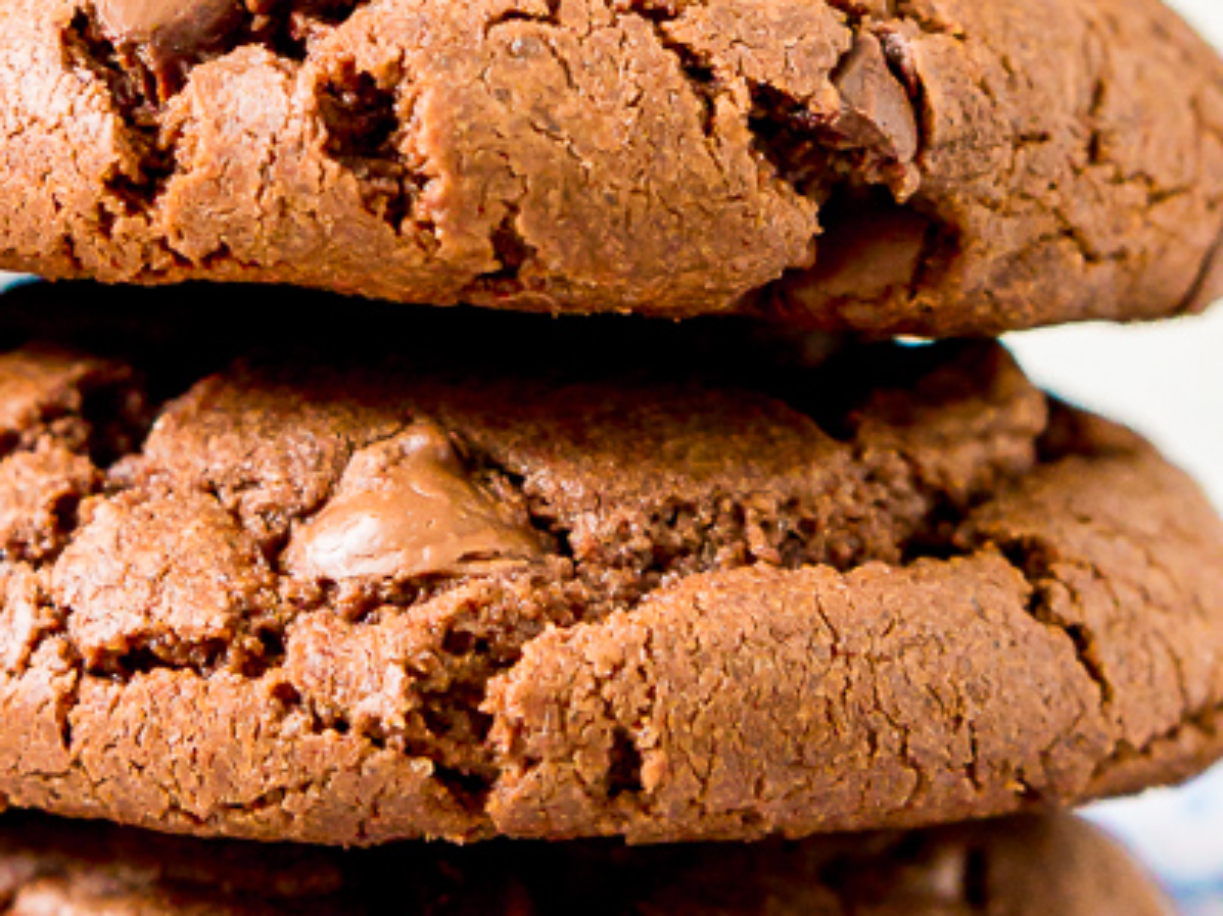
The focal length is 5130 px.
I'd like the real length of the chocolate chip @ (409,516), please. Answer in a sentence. I'd put the chocolate chip @ (409,516) at 0.011 m.
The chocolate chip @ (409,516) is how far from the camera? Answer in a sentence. That's 0.247 m.
